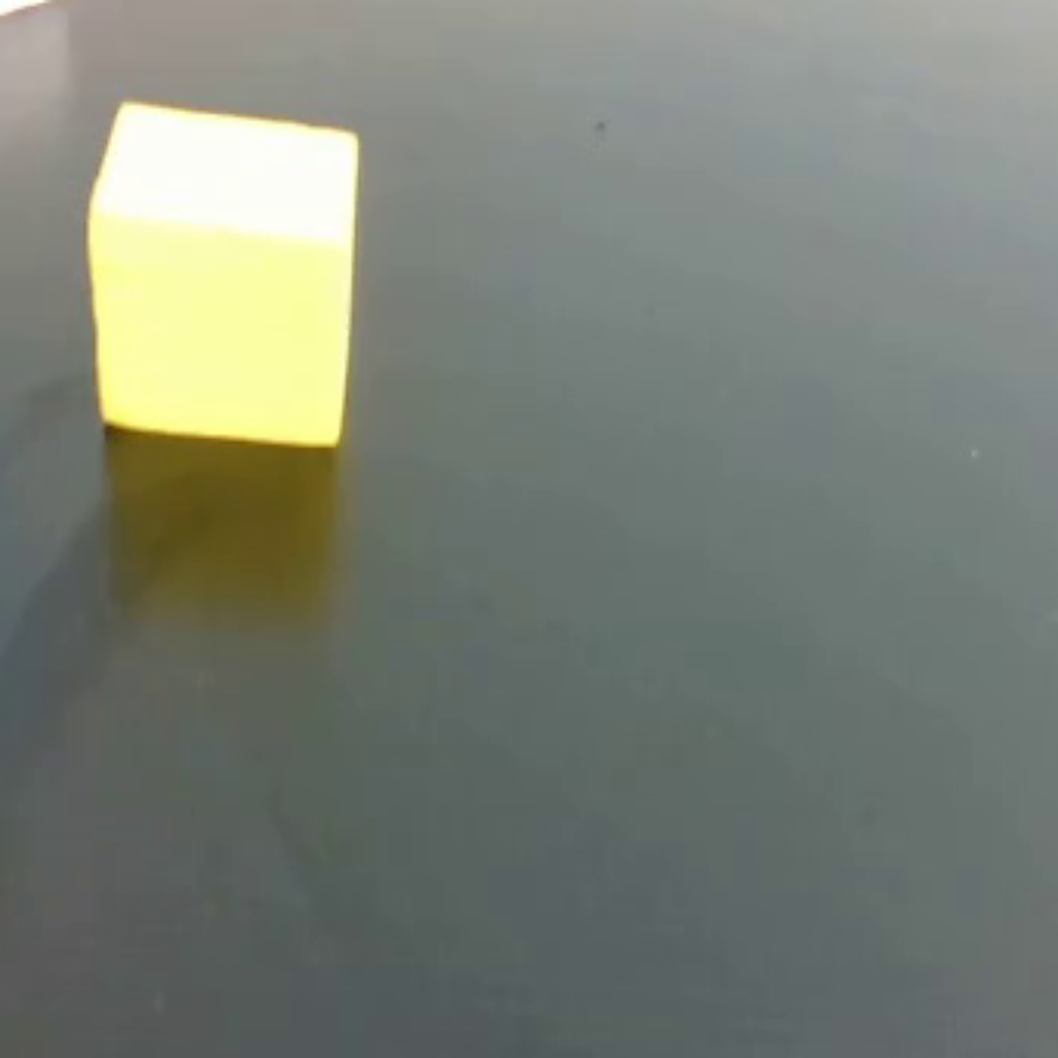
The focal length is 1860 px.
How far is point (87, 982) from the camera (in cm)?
18.5
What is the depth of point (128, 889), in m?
0.19
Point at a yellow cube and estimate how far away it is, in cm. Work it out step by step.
Position in the image: (220, 223)
Endpoints: (209, 435), (230, 118)
Size in the image = sqrt((230 - 209)**2 + (435 - 118)**2) = 318 px
Physical size ~ 4.4 cm
Distance from the camera = focal length * physical size / size in the image = 1860 * 4.4 / 318 = 25.7 cm
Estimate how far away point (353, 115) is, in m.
0.34
